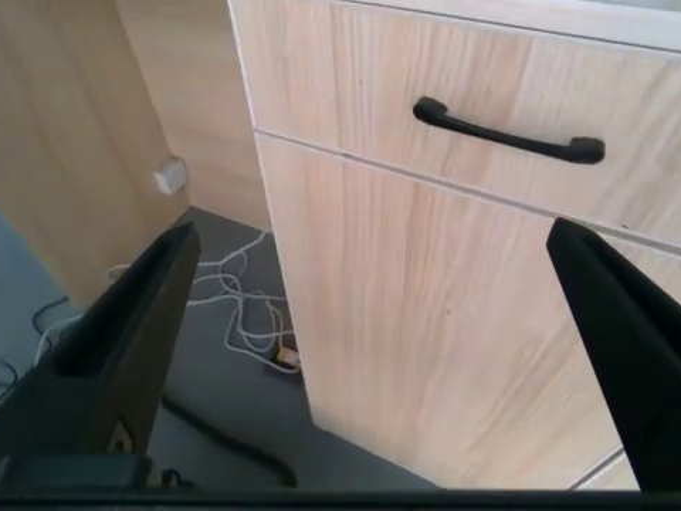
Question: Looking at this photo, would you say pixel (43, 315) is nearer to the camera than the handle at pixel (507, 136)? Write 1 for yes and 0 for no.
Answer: 0

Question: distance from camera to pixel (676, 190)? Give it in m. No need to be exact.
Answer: 0.32

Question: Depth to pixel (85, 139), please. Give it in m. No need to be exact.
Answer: 1.17

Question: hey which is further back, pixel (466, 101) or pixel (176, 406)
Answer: pixel (176, 406)

